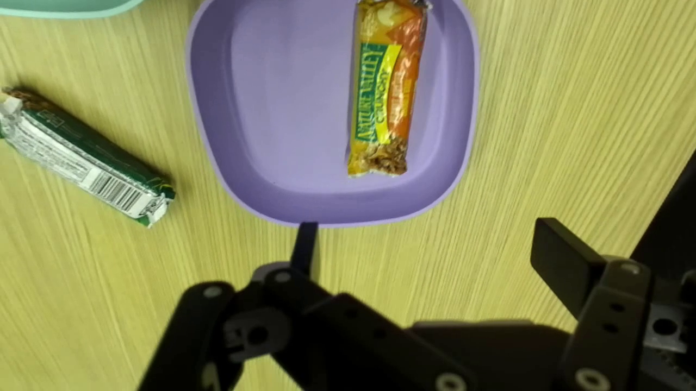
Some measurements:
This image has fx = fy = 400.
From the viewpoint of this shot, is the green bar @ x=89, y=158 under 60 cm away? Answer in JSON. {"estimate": true}
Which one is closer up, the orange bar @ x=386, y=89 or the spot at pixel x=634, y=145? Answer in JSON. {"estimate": "orange bar @ x=386, y=89"}
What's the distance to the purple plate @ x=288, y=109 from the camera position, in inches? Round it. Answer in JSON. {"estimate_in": 12}
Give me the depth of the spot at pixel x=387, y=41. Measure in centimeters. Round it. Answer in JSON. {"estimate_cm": 24}
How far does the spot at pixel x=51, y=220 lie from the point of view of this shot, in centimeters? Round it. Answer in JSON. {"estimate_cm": 36}
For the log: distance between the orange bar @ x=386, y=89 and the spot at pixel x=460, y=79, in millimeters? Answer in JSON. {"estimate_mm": 57}
